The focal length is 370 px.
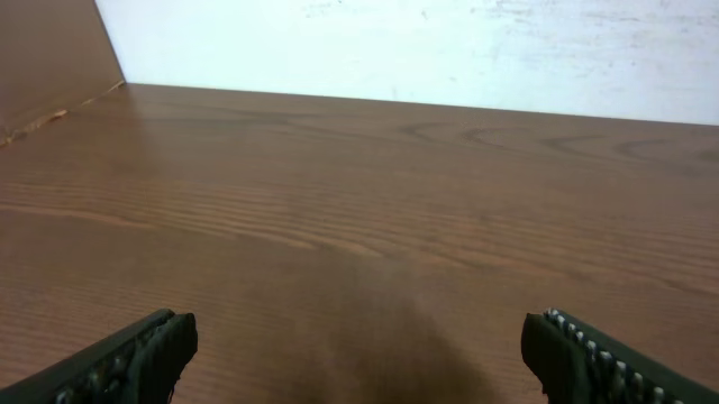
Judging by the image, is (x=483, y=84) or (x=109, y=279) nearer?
(x=109, y=279)

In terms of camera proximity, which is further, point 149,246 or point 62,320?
point 149,246

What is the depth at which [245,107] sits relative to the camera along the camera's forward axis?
0.585 metres

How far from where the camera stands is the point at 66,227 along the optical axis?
0.356m

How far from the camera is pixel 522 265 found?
32.1 cm

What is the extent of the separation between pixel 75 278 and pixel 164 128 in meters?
0.284

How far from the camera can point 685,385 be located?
0.199ft

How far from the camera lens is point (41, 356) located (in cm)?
25.0

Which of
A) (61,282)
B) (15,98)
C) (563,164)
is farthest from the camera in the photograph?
(15,98)

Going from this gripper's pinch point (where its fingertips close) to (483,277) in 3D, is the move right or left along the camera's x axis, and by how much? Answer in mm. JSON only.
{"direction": "right", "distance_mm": 103}

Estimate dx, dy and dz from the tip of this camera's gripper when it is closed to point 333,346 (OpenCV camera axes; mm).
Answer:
(-20, 69, 163)

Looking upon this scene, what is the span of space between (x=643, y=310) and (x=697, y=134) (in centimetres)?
40.1

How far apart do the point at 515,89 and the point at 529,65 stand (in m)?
0.039

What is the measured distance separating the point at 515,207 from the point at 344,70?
0.355 m

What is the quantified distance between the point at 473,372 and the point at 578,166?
325 mm

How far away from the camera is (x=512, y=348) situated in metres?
0.258

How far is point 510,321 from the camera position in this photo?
0.275 metres

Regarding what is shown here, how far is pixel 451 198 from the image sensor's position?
398 mm

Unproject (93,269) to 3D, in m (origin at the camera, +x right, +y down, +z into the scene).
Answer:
(-0.232, 0.059, 0.312)

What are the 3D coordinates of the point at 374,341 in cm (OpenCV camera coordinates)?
(0.9, 10.0, 26.1)

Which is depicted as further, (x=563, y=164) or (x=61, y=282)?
(x=563, y=164)

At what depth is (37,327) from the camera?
26.7cm

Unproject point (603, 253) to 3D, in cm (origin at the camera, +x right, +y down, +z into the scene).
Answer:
(22.2, 4.7, 33.4)

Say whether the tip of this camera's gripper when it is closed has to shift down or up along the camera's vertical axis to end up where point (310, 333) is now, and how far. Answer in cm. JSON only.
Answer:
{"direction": "down", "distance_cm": 6.2}

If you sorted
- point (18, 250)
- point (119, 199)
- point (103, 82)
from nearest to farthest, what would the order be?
1. point (18, 250)
2. point (119, 199)
3. point (103, 82)

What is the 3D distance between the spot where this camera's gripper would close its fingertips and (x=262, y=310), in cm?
20.7

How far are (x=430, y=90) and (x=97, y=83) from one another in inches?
22.04
